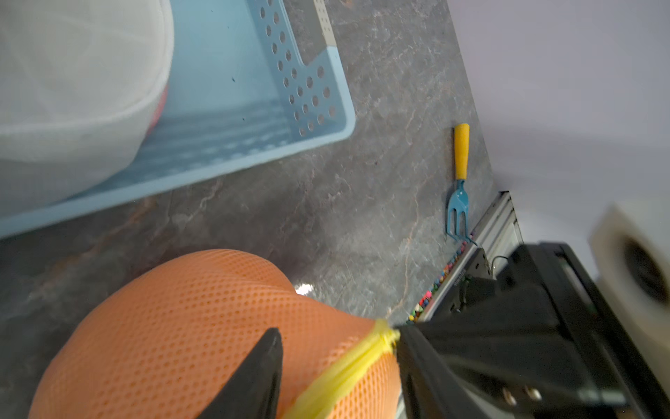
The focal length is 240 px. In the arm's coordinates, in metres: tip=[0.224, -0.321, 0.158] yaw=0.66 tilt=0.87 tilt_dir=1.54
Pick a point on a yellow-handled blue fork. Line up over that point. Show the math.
Yellow-handled blue fork: at (460, 167)
Where the gripper would land: (241, 290)
Gap right in the image ≈ 0.370 m
Gap up in the image ≈ 0.171 m
Image right, in the arm's axes = (cos(yaw), sin(yaw)) = (cos(0.66), sin(0.66)) = (0.790, 0.613)
Image up, in the arm's axes = (-sin(yaw), cos(yaw)) = (-0.613, 0.790)
Move = gap right × image right + gap up × image up = 0.370 × (0.790, 0.613) + 0.171 × (-0.613, 0.790) = (0.187, 0.362) m
New position = tip + move = (0.224, -0.321) + (0.187, 0.362) = (0.411, 0.041) m
Distance to move = √(0.187² + 0.362²) = 0.407 m
Lined up already (within 0.02 m)? 0.407 ≥ 0.02, so no
